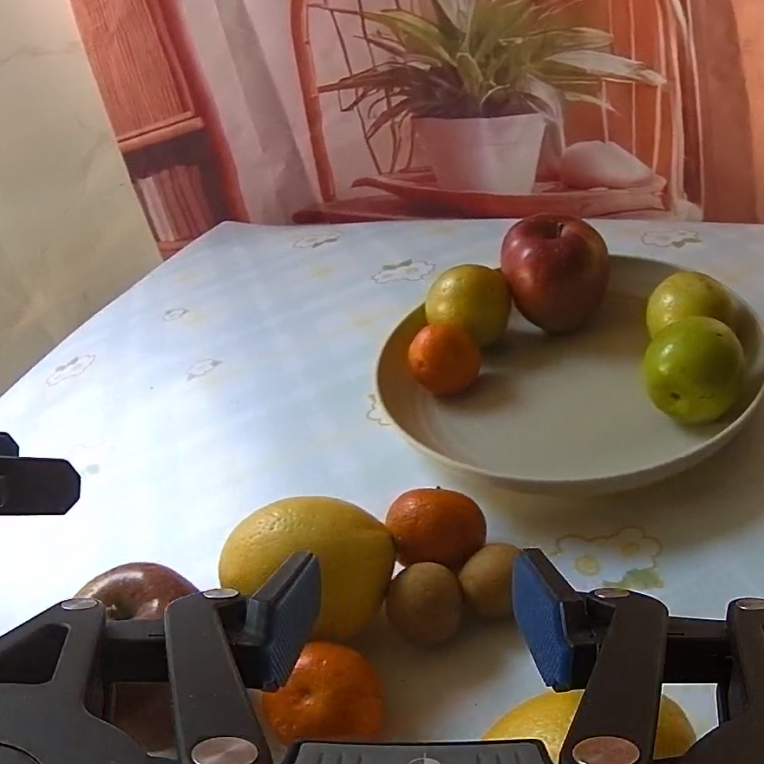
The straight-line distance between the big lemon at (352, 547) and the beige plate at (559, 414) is 13.5 centimeters.
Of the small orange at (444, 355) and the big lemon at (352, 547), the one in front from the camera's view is the big lemon.
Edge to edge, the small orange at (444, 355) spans 3.7 centimeters.
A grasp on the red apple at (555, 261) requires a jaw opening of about 5.7 centimeters.
